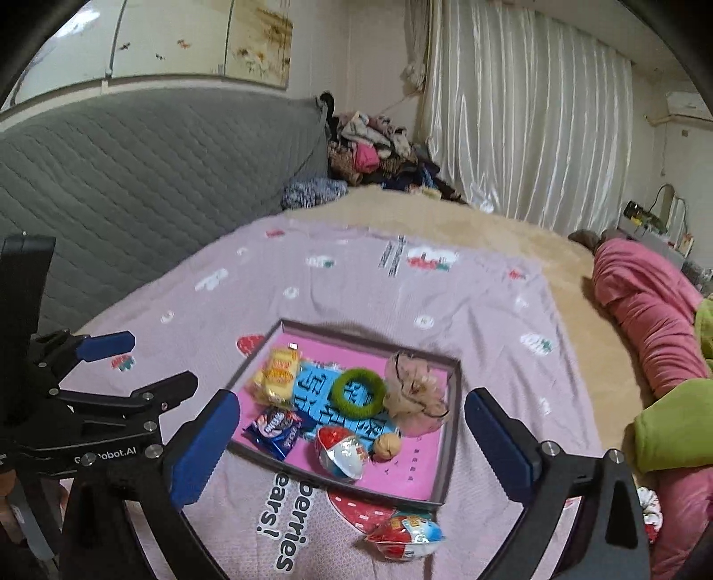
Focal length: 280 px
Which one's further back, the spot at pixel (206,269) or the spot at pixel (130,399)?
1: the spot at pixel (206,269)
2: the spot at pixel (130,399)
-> 1
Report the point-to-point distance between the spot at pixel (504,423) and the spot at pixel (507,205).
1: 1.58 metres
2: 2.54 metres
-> 2
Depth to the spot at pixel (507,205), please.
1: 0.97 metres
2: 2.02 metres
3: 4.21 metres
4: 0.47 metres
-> 2
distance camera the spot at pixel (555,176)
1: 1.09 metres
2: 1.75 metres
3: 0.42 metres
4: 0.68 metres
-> 2
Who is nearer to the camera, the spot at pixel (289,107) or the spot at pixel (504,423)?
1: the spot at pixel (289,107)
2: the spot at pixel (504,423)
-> 2
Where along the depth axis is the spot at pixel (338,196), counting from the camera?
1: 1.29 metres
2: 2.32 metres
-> 1
